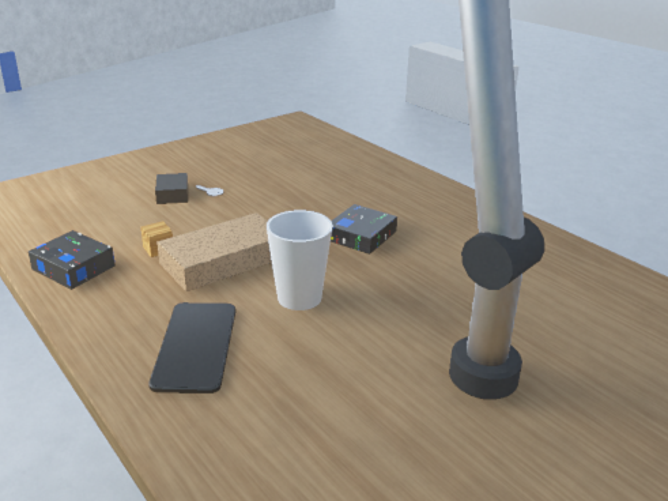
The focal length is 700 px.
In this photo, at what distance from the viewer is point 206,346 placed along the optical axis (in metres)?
0.792

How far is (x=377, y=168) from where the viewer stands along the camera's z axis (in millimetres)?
1261

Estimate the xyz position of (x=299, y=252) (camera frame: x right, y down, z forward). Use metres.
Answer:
(-0.040, 0.002, 0.818)

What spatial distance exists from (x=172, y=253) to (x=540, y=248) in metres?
0.473

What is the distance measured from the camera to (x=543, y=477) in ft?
2.147

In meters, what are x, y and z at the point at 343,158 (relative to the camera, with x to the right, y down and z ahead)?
(0.018, -0.171, 1.297)

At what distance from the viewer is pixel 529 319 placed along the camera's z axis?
86.8 cm

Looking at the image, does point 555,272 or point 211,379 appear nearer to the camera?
point 211,379

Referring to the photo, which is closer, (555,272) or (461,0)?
(461,0)

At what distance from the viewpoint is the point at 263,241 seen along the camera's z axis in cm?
94.7

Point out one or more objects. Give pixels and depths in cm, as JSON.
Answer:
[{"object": "box", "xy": [216, 251], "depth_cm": 92.2}, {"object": "phone", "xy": [193, 349], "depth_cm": 78.8}, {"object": "block", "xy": [154, 236], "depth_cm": 96.1}]

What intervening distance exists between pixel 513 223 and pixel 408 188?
53.8 cm

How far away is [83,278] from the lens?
91.0 cm

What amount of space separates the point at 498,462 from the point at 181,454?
11.78 inches

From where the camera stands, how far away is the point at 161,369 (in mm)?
756

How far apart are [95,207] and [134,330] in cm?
35.0

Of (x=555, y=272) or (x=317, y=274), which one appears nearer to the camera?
(x=317, y=274)

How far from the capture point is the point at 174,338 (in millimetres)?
804
